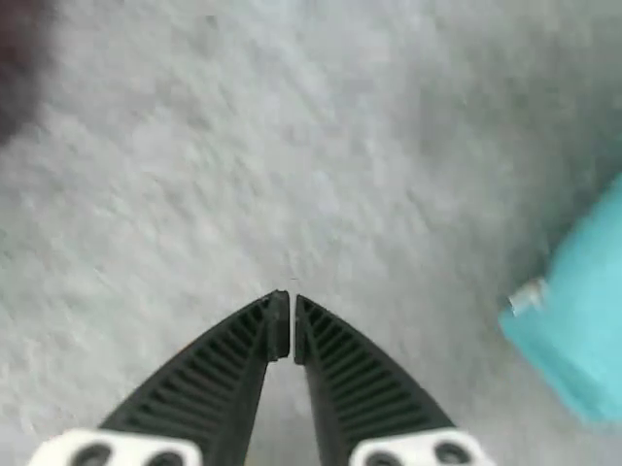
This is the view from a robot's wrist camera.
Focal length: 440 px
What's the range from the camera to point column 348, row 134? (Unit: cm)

20.9

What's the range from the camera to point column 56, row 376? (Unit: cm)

24.6

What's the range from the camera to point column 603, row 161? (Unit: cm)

21.5

